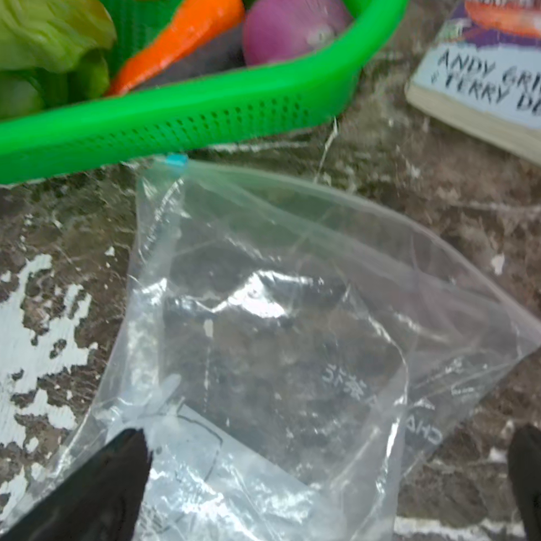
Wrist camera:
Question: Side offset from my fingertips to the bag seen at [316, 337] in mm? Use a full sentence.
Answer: The lateral move that lines the hand up with the bag seen at [316, 337] is 4 millimetres left.

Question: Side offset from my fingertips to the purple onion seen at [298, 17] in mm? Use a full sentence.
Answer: The lateral move that lines the hand up with the purple onion seen at [298, 17] is 13 millimetres left.

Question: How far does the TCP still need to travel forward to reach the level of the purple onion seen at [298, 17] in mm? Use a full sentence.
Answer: For the fingertips to be even with the purple onion seen at [298, 17], the arm must advance 185 millimetres.

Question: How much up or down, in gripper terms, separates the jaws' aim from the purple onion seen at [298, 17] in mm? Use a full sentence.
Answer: On the wrist cam picture, the purple onion seen at [298, 17] is away from where the fingers aim, vertically, by 97 millimetres up.

